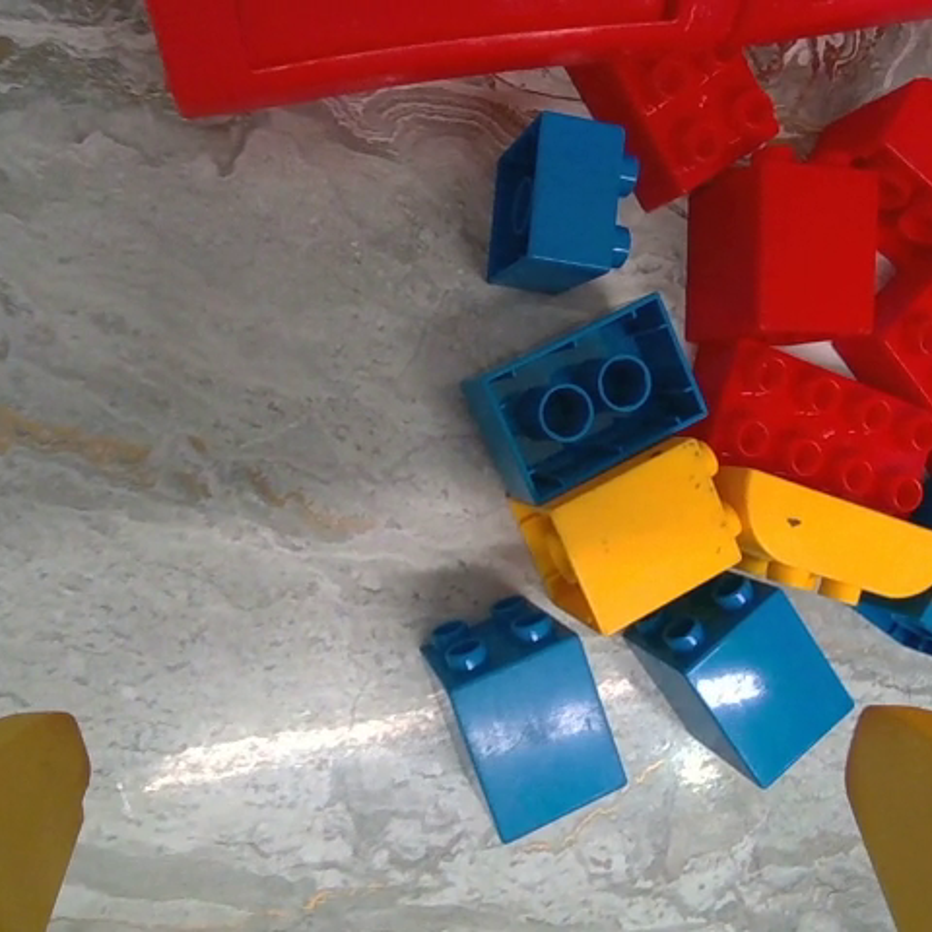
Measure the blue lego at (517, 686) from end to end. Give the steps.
Physical size ~ 4.6 cm
Endpoints: (489, 618), (570, 811)
Size in pixels = sqrt((570 - 489)**2 + (811 - 618)**2) = 209 px
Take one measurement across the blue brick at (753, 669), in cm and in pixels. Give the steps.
Physical size ~ 3.9 cm
Endpoints: (681, 718), (809, 633)
Size in pixels = sqrt((809 - 681)**2 + (718 - 633)**2) = 154 px
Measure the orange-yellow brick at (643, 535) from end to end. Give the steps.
Physical size ~ 4.8 cm
Endpoints: (543, 574), (722, 506)
Size in pixels = sqrt((722 - 543)**2 + (574 - 506)**2) = 191 px
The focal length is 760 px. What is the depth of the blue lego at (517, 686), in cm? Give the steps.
Distance from the camera = focal length * physical size / size in pixels = 760 * 4.6 / 209 = 16.7 cm
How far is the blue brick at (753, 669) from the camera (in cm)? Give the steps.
Distance from the camera = focal length * physical size / size in pixels = 760 * 3.9 / 154 = 19.2 cm
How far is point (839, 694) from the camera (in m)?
0.184
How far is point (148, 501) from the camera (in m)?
0.174
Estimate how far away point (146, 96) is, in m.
0.169
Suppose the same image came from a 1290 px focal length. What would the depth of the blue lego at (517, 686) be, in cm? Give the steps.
Distance from the camera = focal length * physical size / size in pixels = 1290 * 4.6 / 209 = 28.4 cm
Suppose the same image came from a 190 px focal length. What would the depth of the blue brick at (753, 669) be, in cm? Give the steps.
Distance from the camera = focal length * physical size / size in pixels = 190 * 3.9 / 154 = 4.8 cm
